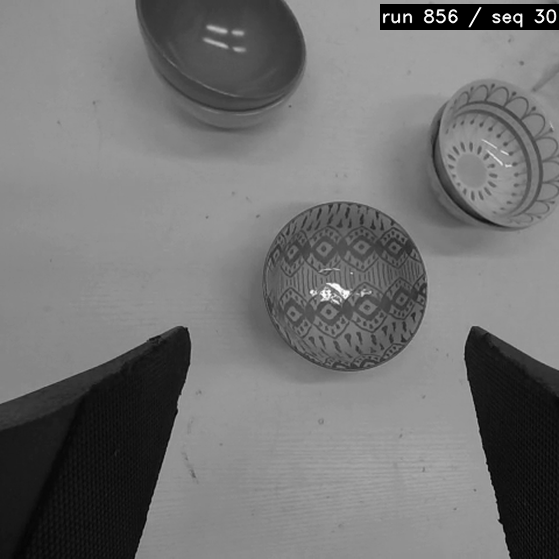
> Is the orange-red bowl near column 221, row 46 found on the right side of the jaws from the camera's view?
No
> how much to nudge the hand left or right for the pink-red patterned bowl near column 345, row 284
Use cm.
0.7 centimeters right
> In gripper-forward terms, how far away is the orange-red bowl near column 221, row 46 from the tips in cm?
27.7 centimeters
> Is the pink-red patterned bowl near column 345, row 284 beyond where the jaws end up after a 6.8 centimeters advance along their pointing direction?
Yes
